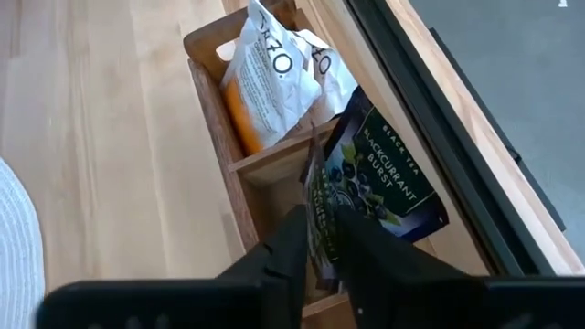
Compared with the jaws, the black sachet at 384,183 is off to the right.
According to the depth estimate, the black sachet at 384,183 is 11.9 centimetres from the camera.
